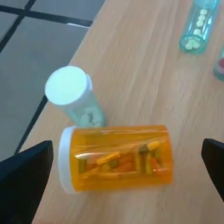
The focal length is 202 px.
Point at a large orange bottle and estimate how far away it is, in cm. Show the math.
Position in the image: (118, 157)
Edge pixels: (112, 126), (117, 189)
Size in pixels = sqrt((117 - 112)**2 + (189 - 126)**2) = 63 px
True size ~ 4.1 cm
Depth = focal length * true size / size in pixels = 202 * 4.1 / 63 = 13.1 cm
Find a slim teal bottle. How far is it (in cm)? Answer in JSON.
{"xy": [198, 26], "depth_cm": 18.0}
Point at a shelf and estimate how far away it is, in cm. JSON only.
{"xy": [169, 87], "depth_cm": 17.0}
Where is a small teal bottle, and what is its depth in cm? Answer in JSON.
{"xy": [73, 94], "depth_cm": 11.4}
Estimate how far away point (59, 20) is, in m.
1.626
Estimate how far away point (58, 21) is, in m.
1.623
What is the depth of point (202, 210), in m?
0.129
